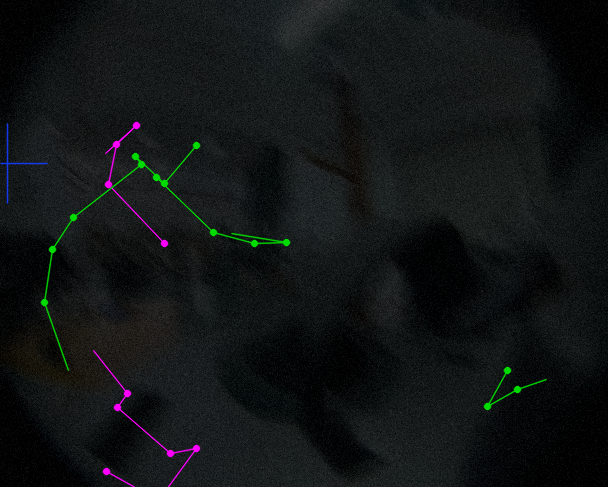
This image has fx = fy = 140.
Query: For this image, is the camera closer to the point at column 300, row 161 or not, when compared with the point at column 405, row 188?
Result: No
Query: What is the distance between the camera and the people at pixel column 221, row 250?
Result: 10.3 ft
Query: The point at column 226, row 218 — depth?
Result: 20.5 ft
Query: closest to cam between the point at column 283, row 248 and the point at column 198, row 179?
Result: The point at column 283, row 248
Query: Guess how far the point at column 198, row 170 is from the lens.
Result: 17.3 ft
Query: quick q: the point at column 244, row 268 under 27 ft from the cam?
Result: Yes
